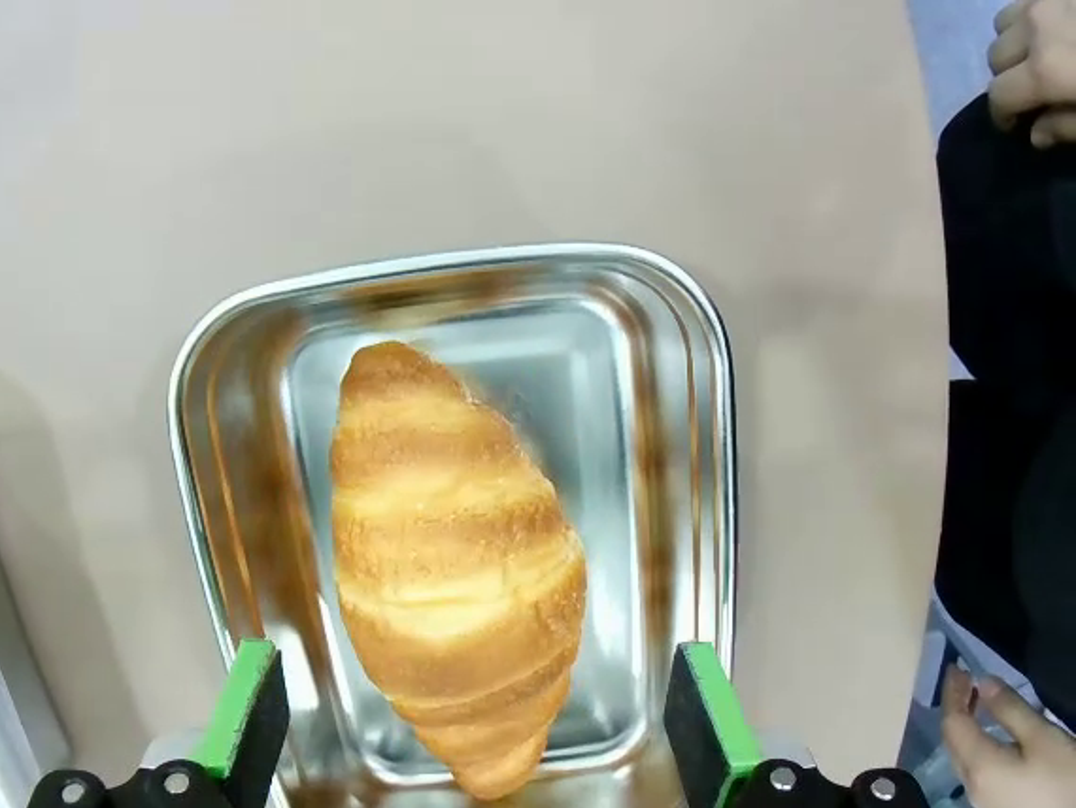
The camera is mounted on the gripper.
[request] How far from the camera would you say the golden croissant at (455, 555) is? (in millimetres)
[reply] 164 millimetres
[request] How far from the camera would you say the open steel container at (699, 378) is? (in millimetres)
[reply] 155 millimetres
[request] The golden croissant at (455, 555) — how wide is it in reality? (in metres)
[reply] 0.066 metres
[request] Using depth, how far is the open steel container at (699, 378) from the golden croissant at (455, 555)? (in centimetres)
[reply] 7.2 centimetres
